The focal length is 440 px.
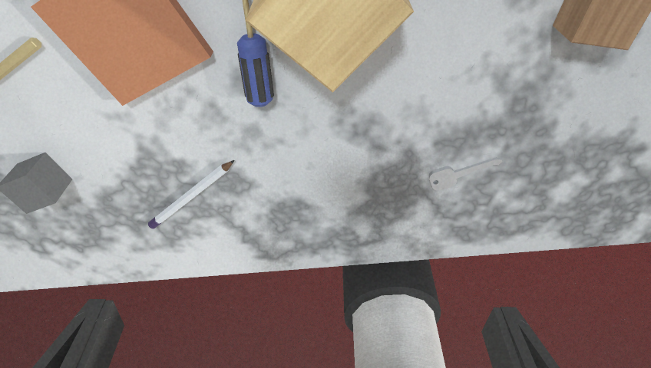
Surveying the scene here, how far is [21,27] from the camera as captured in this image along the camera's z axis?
0.849 ft

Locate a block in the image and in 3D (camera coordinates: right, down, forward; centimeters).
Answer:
(602, 21), at (14.3, -8.4, 22.8)

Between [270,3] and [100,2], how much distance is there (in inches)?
4.32

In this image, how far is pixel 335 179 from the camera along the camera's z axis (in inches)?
13.00

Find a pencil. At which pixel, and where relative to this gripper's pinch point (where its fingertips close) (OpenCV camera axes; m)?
(190,195), offset (-0.096, -0.028, 0.209)

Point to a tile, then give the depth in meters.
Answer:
(127, 41), 0.254 meters

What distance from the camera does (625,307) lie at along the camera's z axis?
71.30 inches

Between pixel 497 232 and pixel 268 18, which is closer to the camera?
pixel 268 18

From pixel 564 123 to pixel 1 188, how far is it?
0.386 m

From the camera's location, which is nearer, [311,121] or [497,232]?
[311,121]

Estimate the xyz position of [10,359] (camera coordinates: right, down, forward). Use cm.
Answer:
(-149.3, 83.1, 209.0)

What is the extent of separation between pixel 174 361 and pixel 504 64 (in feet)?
7.236

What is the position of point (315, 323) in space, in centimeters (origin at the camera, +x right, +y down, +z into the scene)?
(-4.1, 59.7, 189.0)

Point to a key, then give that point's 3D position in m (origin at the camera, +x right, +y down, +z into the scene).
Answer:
(451,175), at (0.092, -0.006, 0.324)

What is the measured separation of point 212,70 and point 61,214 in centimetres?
18.8

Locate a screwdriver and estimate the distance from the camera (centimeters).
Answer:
[255,66], 25.5 centimeters

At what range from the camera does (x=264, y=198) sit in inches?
13.52

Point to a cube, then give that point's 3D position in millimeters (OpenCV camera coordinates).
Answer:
(35,183), at (-197, 0, 300)

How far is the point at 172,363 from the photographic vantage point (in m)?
2.107

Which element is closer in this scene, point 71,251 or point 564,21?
point 564,21

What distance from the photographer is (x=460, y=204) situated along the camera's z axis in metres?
0.346

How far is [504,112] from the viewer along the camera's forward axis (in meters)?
0.293

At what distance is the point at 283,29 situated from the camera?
0.668 ft
